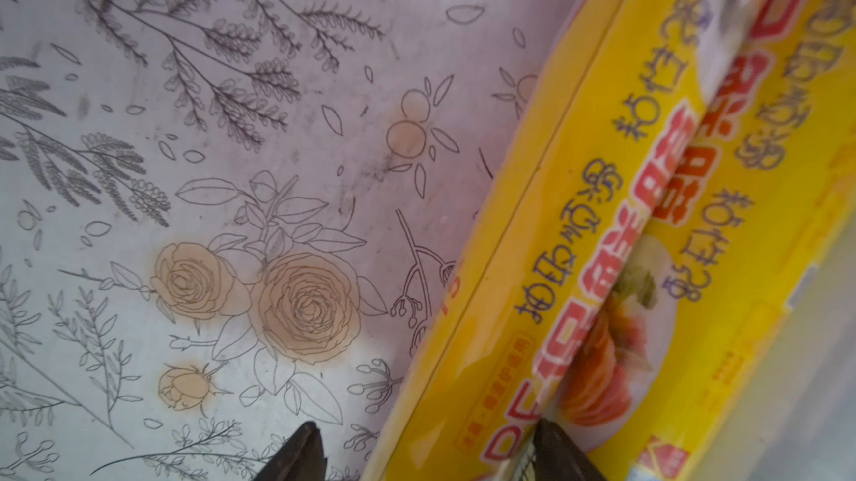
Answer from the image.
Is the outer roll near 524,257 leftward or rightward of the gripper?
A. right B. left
A.
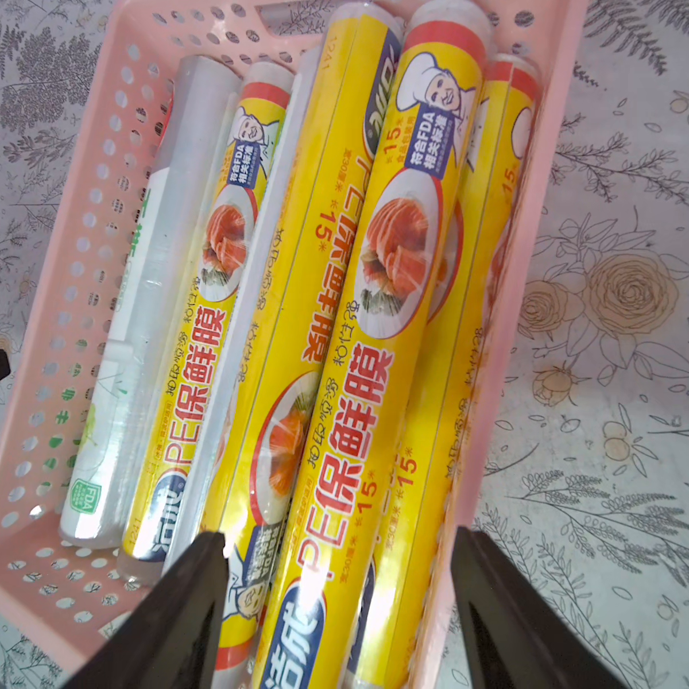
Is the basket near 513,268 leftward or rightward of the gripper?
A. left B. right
B.
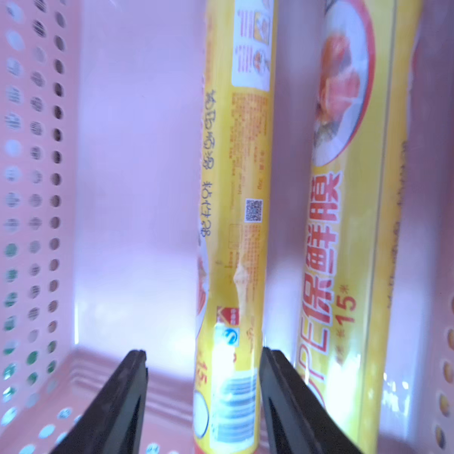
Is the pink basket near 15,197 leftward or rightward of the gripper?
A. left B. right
A.
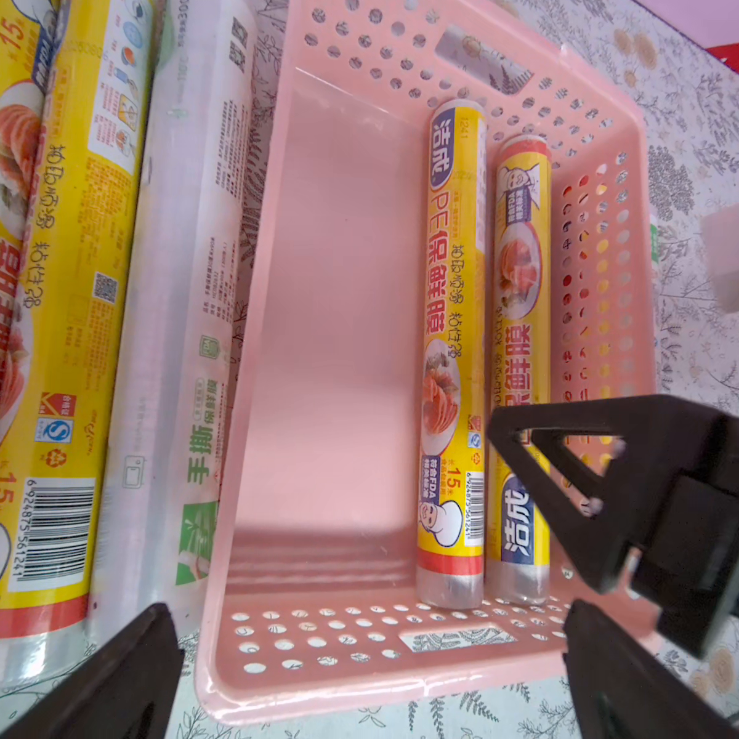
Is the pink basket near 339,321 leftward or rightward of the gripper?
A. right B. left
B.
